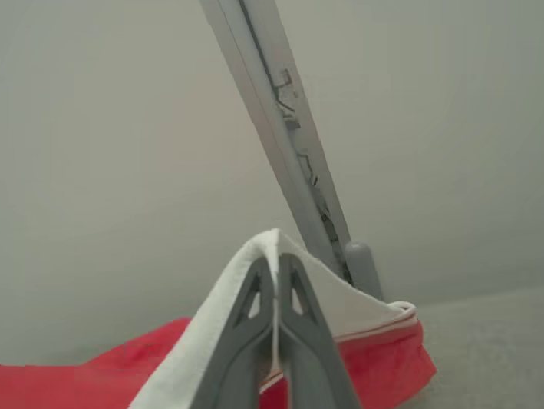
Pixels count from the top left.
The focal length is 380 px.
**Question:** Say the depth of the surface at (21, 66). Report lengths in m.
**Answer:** 0.41 m

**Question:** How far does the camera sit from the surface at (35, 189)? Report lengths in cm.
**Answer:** 49 cm

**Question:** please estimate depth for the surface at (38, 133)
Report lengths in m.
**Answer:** 0.45 m

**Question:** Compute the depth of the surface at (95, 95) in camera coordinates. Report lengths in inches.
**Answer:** 16 in

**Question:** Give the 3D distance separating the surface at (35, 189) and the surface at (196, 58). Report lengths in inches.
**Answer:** 11 in

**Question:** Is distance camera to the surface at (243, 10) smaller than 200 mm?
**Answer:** no

